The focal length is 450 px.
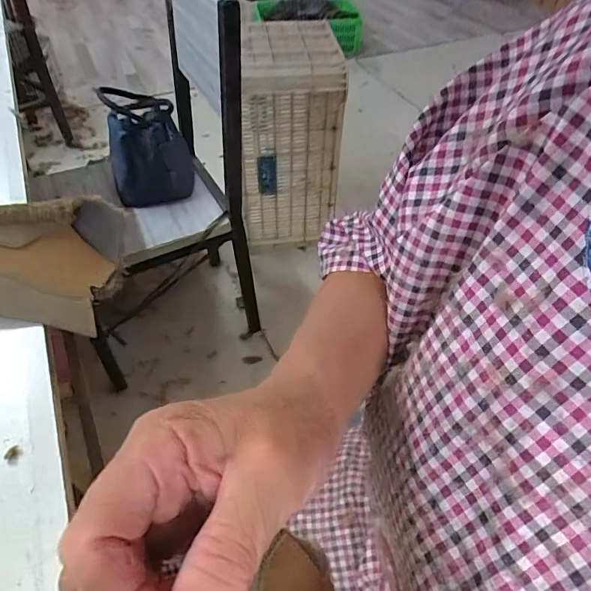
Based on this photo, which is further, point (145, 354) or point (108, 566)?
point (145, 354)

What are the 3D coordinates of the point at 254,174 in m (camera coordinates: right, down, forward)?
(-0.116, -0.345, 1.294)

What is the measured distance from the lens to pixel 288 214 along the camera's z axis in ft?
4.654

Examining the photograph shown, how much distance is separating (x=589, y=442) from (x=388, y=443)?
114mm

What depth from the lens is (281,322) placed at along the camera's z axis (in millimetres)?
1301

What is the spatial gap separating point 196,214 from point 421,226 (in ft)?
2.606

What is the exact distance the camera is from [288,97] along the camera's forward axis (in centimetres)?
116.1

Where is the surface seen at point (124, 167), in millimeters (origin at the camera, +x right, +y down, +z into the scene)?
(-349, -262, 931)

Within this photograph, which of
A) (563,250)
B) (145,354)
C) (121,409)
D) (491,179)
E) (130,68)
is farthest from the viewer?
(130,68)

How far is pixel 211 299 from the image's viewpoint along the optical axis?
4.260 ft

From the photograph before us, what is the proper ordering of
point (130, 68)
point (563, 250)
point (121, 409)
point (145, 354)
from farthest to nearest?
point (130, 68) > point (145, 354) > point (121, 409) > point (563, 250)

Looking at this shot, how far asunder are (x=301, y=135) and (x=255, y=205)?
0.826ft

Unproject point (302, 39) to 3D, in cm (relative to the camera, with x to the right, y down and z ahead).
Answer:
(2.0, -73.3, 130.1)

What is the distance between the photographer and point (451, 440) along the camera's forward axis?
0.227 meters

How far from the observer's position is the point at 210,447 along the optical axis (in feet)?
0.553

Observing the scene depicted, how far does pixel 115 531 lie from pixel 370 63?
2.626m

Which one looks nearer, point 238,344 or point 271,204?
point 238,344

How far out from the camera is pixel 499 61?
283mm

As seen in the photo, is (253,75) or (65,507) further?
(253,75)

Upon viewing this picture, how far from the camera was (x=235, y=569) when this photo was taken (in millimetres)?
141

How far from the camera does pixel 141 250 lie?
0.909 metres

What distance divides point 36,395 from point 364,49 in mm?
2546

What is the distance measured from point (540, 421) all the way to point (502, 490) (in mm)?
37
